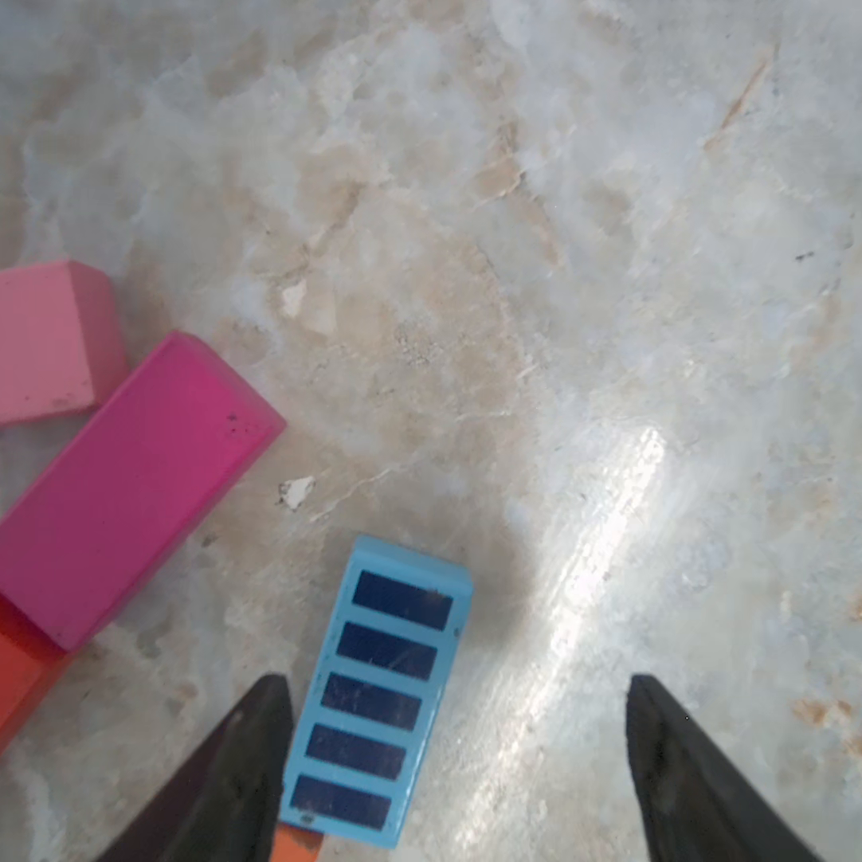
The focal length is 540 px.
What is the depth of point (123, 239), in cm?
12.4
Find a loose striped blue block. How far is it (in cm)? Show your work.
Pixel: (377, 693)
Endpoints: (315, 675), (436, 712)
Size in the image = √((436 − 315)² + (712 − 675)²) = 127 px
Physical size ≈ 2.8 cm
Distance = focal length × physical size / size in the image = 540 × 2.8 / 127 = 11.9 cm
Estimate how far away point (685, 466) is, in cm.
13.7
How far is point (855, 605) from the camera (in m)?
0.142
